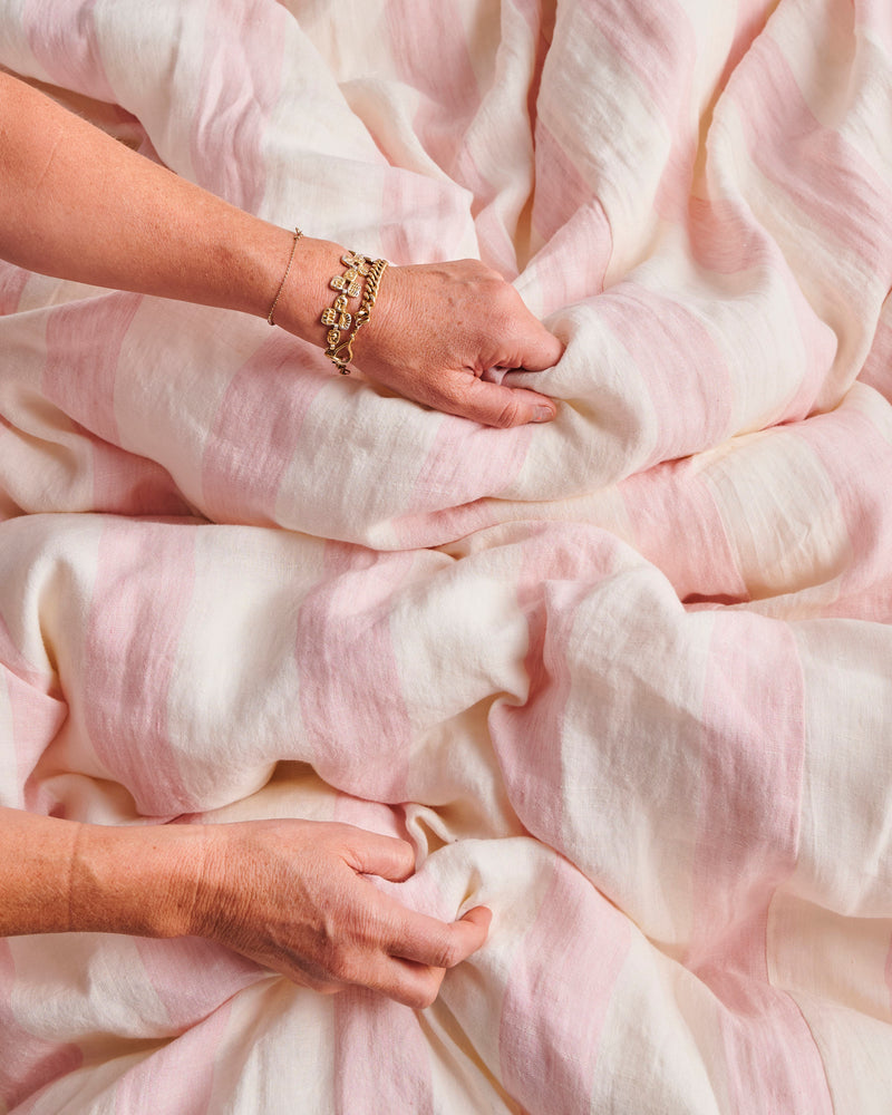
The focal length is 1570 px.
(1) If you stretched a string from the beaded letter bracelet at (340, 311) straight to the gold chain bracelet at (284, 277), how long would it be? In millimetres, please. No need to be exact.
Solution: A straight line from the beaded letter bracelet at (340, 311) to the gold chain bracelet at (284, 277) would be 36 millimeters long.
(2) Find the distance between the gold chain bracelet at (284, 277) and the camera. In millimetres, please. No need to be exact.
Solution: In camera coordinates, the gold chain bracelet at (284, 277) has a depth of 856 millimeters.
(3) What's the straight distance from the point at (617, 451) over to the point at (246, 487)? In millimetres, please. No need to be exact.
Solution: Measured point to point, the point at (617, 451) and the point at (246, 487) are 206 millimeters apart.
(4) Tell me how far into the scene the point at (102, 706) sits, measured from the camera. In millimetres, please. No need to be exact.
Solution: The point at (102, 706) appears at a camera distance of 854 millimeters.
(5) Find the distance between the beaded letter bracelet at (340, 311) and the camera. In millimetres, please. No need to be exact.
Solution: In this image, the depth of the beaded letter bracelet at (340, 311) is roughly 855 millimeters.
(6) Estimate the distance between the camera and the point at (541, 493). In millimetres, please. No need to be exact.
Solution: Relative to the camera, the point at (541, 493) sits at a depth of 874 millimeters.
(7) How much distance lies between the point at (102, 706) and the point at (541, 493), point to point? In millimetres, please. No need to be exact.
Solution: From the point at (102, 706) to the point at (541, 493) it is 267 millimeters.
